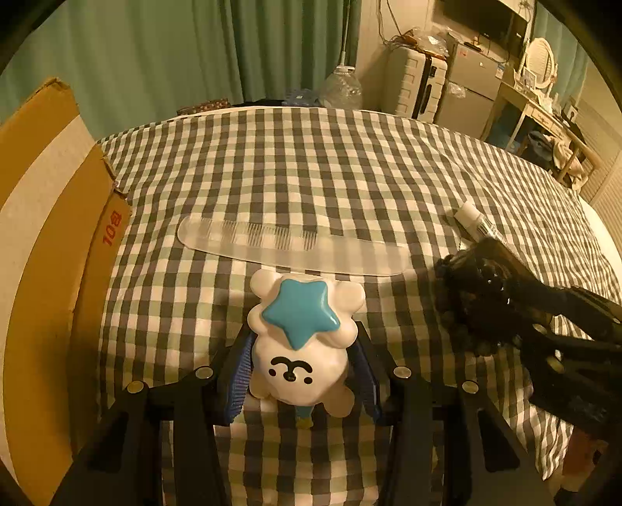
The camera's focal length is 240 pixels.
Along the viewing direction, how far away is pixel (181, 303)?
Answer:
Maybe 12.9 centimeters.
Point to the checked cloth, then give the depth in cm.
Answer:
(331, 156), 19.0 centimeters
What distance is the suitcase at (416, 90) from the camera at?
Answer:
94.5 centimeters from the camera.
Give me the range from the camera to pixel (108, 165).
Answer:
That's 12.0 centimeters.
Find a white plush toy and give the pixel.
Answer:
(303, 343)
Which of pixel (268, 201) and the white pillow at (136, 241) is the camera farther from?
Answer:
I can't spot any white pillow.
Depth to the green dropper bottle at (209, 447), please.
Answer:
There isn't a green dropper bottle in this view.
